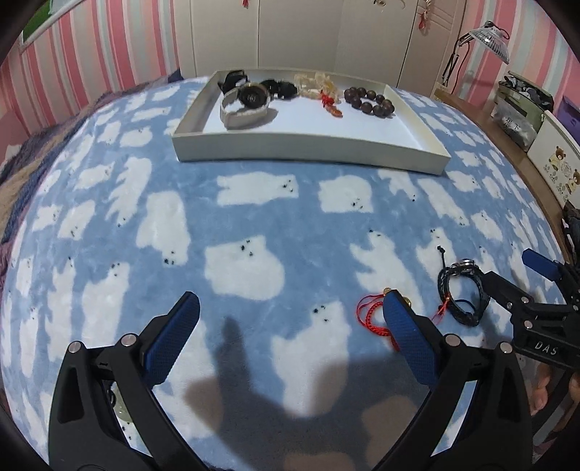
Q1. Depth to the white tray at pixel (308, 150), please.
A1. 21.6cm

Q2. Tell me the distance from the viewpoint to the point at (190, 288).
A2. 14.5cm

Q3. Of the watch at pixel (246, 105) and the point at (238, 386), which has the smaller depth?
A3. The point at (238, 386)

Q4. How much deeper does the point at (191, 223) sit in the image than the point at (343, 418)?
A4. 7.1cm

Q5. How far from the camera would you say the point at (232, 337) is?
A5. 13.0cm

